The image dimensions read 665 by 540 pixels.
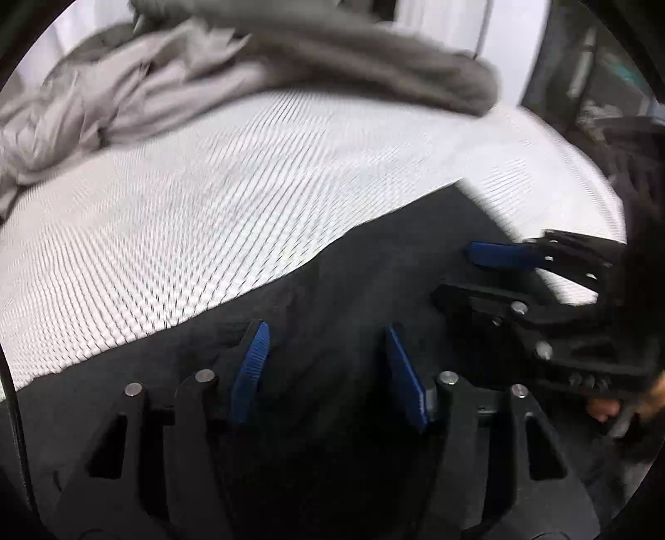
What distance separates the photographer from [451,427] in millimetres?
56

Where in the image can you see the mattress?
[187,232]

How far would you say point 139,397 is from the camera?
59 mm

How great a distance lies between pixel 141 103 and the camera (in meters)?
0.31

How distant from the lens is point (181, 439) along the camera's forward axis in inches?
1.92

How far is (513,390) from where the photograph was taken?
65 millimetres
